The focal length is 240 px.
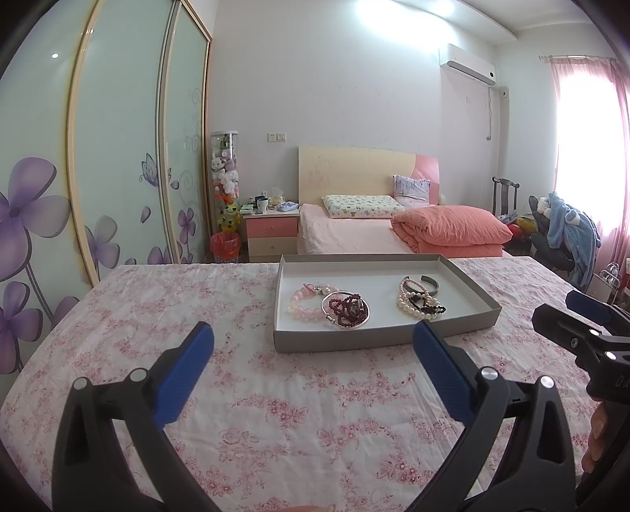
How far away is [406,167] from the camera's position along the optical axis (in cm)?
218.0

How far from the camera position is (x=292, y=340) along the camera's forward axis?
253 millimetres

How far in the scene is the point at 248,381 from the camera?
220mm

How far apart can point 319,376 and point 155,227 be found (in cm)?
139.4

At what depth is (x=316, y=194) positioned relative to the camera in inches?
85.80

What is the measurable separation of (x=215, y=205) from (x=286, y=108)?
3.583 feet

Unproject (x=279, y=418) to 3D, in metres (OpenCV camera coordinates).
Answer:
(-0.031, 0.146, 0.183)

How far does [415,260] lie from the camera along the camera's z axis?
1.493 ft

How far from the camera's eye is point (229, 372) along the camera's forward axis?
0.23m

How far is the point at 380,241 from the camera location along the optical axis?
4.772 ft

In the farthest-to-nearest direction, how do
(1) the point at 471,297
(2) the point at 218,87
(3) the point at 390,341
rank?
(2) the point at 218,87
(1) the point at 471,297
(3) the point at 390,341

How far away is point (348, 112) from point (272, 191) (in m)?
1.05

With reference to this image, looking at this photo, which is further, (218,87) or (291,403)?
(218,87)

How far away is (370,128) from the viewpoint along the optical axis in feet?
6.77

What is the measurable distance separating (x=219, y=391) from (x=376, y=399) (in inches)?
6.14

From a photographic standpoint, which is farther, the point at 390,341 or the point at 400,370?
the point at 390,341

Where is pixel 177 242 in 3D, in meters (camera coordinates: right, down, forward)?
(-0.949, -0.098, 1.487)
